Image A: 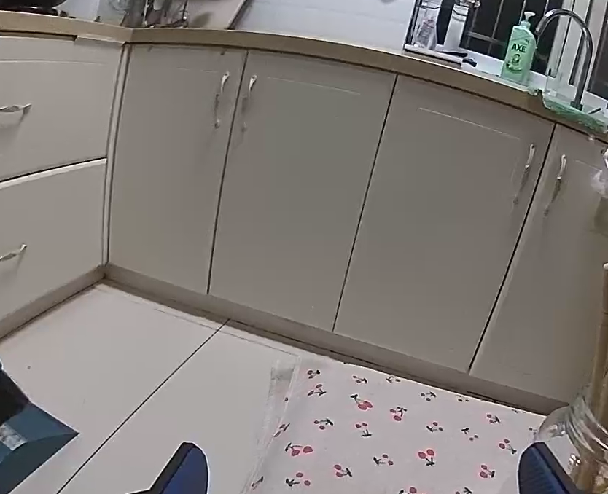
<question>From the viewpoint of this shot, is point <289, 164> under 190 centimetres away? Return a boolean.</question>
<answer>True</answer>
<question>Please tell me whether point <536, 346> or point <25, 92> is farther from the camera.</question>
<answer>Point <536, 346></answer>
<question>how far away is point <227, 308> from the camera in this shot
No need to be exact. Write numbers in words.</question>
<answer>One hundred twenty-four centimetres</answer>
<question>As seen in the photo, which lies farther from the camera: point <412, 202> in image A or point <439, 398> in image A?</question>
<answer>Point <412, 202> in image A</answer>
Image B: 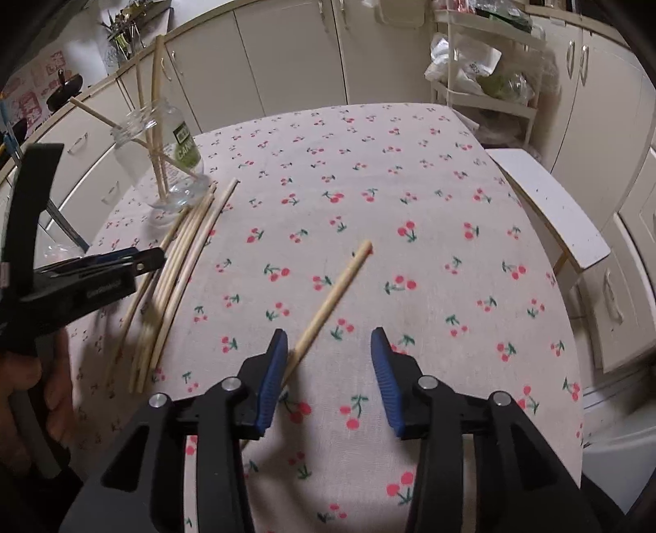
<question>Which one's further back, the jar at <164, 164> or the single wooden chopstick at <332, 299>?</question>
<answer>The jar</answer>
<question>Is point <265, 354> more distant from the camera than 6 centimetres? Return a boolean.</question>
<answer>True</answer>
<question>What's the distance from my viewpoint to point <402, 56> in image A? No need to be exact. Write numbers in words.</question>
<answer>Ninety-four centimetres</answer>
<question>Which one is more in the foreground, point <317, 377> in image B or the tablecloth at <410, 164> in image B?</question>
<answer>Point <317, 377> in image B</answer>
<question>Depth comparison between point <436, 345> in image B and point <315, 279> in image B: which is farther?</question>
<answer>Point <315, 279> in image B</answer>
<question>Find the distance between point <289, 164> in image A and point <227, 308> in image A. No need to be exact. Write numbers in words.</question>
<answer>Forty-four centimetres</answer>
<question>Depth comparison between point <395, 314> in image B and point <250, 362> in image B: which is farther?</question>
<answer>Point <395, 314> in image B</answer>
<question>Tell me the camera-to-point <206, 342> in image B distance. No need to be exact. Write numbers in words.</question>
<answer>Fourteen centimetres</answer>
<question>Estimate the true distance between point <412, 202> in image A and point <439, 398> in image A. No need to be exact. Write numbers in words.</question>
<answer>Seventy-two centimetres</answer>
